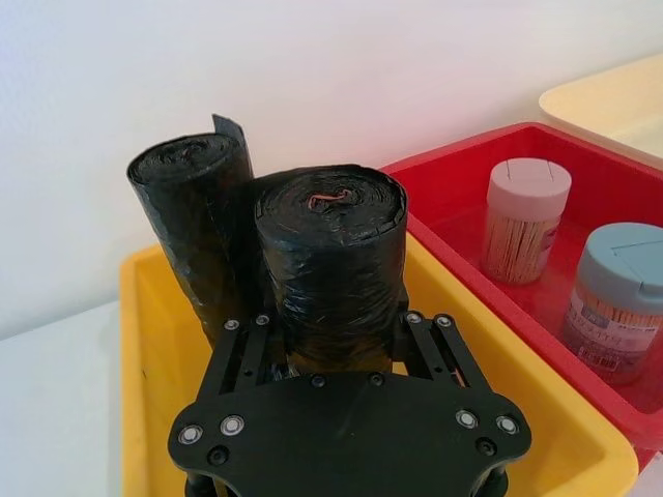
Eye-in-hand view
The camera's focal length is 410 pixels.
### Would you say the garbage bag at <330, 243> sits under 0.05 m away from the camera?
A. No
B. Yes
A

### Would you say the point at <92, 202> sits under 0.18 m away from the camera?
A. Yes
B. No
B

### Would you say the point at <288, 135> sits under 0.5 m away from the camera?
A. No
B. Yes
B

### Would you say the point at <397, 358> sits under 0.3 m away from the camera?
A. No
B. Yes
B

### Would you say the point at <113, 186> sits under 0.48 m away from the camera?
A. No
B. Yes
B

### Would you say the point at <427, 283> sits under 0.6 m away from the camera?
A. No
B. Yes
B

